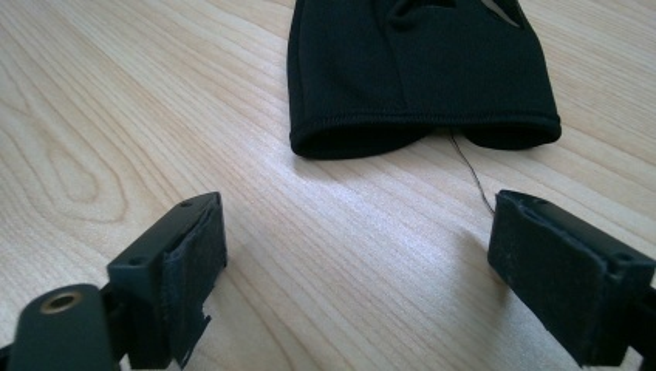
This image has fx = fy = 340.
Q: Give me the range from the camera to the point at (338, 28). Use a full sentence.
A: In camera coordinates, the point at (338, 28) has a depth of 12.9 centimeters.
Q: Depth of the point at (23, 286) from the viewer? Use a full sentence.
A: Along the camera's viewing axis, the point at (23, 286) is 9.6 centimeters out.
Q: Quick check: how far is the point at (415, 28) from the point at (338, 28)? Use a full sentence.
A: distance from the point at (415, 28) to the point at (338, 28) is roughly 2.9 centimeters
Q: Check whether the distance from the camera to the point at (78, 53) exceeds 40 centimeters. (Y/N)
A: N
